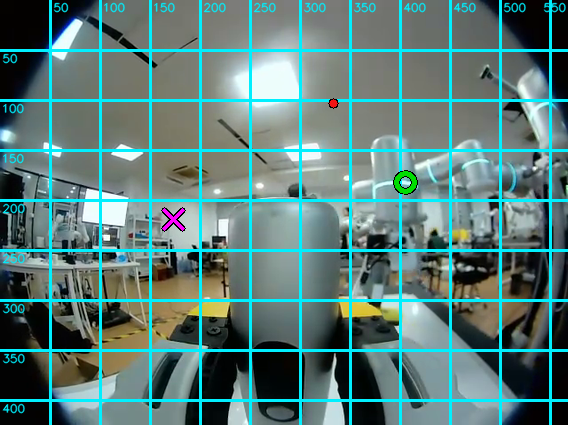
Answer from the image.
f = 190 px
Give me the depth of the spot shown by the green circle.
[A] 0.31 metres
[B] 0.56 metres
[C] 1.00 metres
A
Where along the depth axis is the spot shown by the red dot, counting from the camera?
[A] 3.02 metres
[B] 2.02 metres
B
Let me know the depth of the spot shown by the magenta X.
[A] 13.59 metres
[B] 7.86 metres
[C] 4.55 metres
C
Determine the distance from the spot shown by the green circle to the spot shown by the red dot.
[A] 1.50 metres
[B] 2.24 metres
B
